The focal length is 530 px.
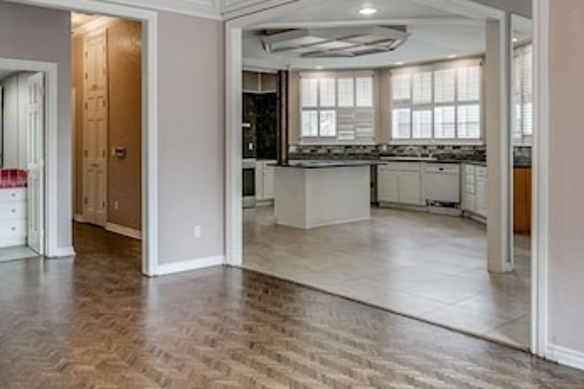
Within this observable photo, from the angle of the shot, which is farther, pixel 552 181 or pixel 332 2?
pixel 332 2

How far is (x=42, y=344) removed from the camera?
10.8 ft

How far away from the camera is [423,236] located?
768 centimetres

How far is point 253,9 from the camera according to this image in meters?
5.08

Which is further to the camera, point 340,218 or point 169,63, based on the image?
point 340,218

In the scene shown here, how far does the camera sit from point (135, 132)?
6701 millimetres

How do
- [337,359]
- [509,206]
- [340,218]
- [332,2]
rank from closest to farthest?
[337,359] < [332,2] < [509,206] < [340,218]

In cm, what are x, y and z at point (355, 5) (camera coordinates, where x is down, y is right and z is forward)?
(-193, 64, 545)

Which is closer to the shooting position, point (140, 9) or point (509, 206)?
point (140, 9)

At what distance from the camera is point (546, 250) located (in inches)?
136

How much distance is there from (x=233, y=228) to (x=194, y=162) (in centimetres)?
82

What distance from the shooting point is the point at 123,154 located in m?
6.94

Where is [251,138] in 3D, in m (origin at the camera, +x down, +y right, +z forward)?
(-1.19, -0.88, 11.23)

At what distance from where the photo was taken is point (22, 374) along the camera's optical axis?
286cm

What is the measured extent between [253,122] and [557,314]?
8.45m

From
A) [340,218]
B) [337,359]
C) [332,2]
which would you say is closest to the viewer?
[337,359]

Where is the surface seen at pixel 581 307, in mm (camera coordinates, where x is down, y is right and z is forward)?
(615, 1597, 3380)

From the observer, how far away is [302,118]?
37.1 feet

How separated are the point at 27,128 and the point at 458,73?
764 cm

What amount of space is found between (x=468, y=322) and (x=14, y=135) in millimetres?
5856

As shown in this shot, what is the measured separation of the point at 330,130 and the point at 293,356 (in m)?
8.35

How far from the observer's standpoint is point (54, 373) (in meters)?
2.90

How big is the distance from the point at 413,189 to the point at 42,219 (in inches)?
274
